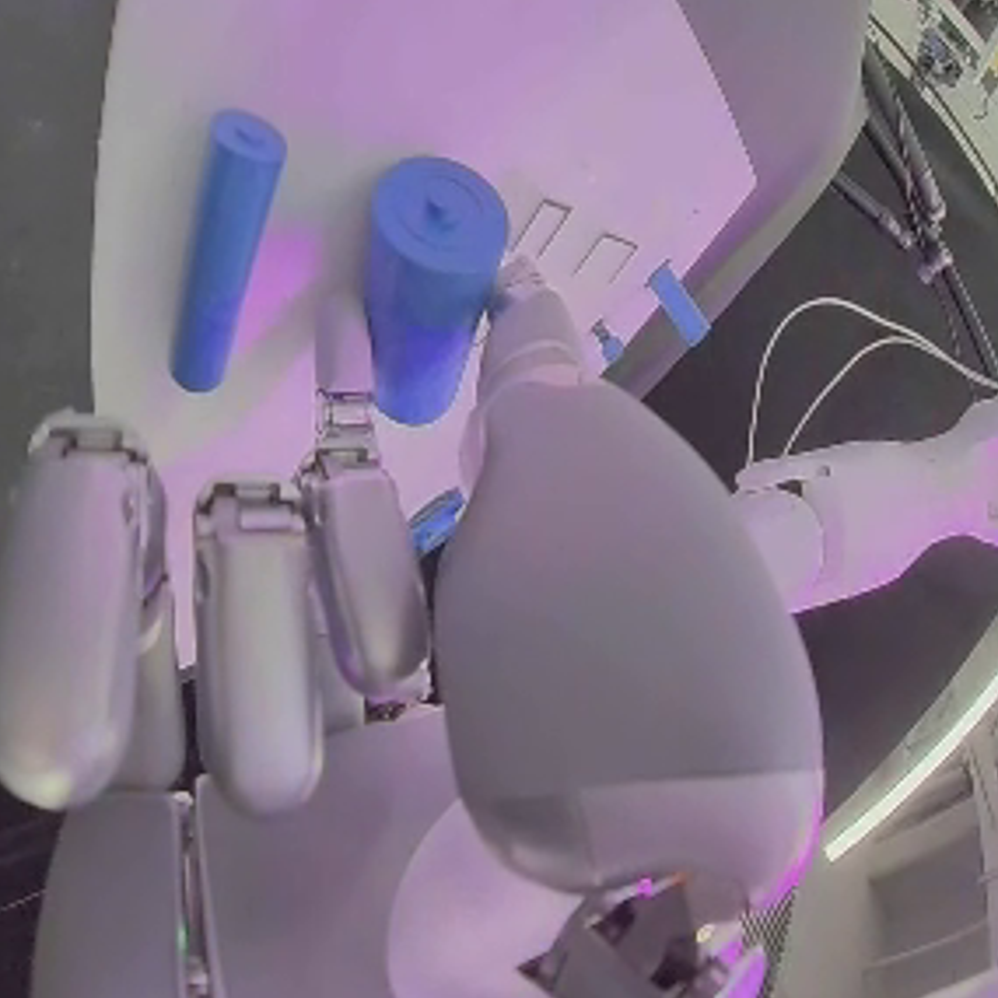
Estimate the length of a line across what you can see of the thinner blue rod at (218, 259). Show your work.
Actual span ≈ 4.9 cm
Opposite edges: (186, 390), (254, 118)
Apparent span = sqrt((254 - 186)^2 + (390 - 118)^2) = 280 px
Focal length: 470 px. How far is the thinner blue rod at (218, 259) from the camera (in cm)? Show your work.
Depth = focal length * actual span / apparent span = 470 * 4.9 / 280 = 8.2 cm
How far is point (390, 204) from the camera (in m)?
0.10
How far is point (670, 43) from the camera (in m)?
0.13
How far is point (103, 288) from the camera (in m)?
0.08
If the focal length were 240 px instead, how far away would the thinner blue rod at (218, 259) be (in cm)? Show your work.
Depth = focal length * actual span / apparent span = 240 * 4.9 / 280 = 4.2 cm
